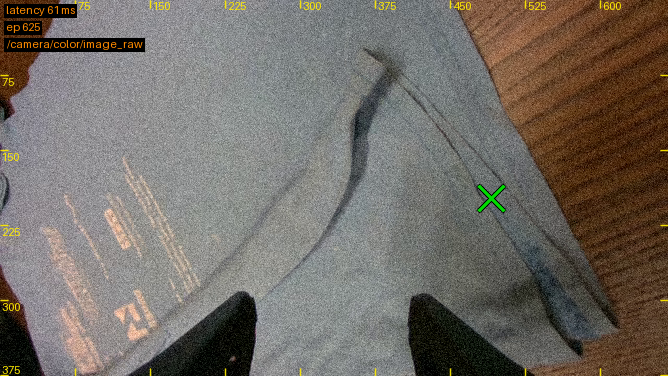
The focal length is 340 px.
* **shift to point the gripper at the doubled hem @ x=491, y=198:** 7.2 cm right, 0.3 cm up
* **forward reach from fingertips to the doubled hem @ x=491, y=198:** 6.5 cm
